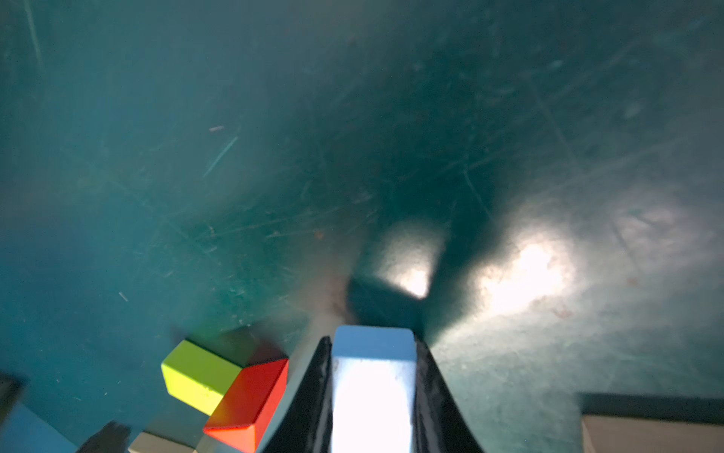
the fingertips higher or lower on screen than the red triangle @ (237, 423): higher
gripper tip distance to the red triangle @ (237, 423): 2.5 in
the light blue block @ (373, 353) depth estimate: 3.2 in
